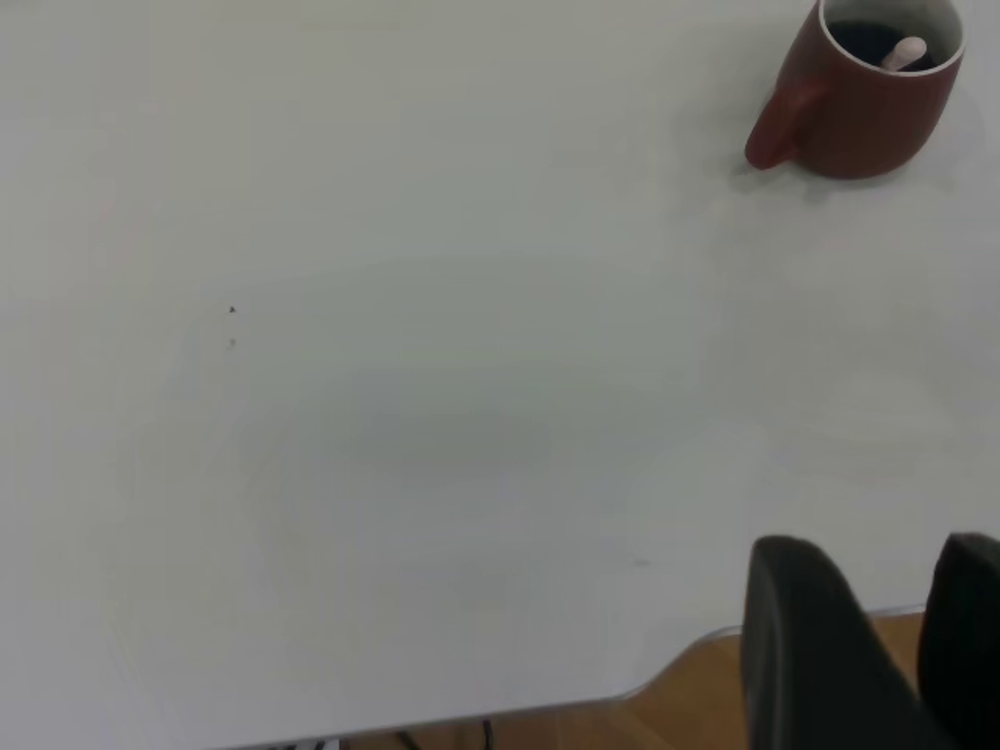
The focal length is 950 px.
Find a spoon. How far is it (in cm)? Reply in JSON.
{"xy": [905, 53], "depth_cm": 51.9}
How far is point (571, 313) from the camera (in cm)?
52.9
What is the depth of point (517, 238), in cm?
55.2
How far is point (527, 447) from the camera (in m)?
0.49
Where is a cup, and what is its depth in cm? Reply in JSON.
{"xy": [860, 117], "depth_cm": 51.3}
